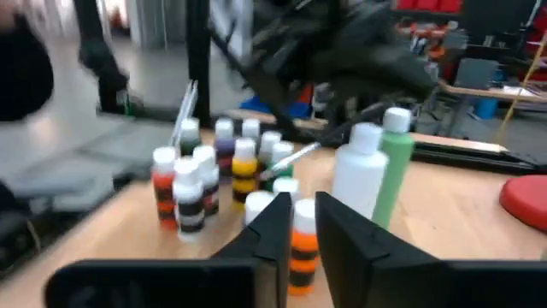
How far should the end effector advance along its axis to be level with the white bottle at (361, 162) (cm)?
14.3
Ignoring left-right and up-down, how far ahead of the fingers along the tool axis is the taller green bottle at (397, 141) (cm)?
20.0
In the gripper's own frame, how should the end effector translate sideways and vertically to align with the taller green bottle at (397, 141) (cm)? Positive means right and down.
12.7, 3.8
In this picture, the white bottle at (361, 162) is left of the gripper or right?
right
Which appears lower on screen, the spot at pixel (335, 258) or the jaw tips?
the spot at pixel (335, 258)
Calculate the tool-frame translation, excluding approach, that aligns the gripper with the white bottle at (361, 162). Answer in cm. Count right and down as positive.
7.0, 4.0
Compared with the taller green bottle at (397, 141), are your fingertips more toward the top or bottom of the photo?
bottom
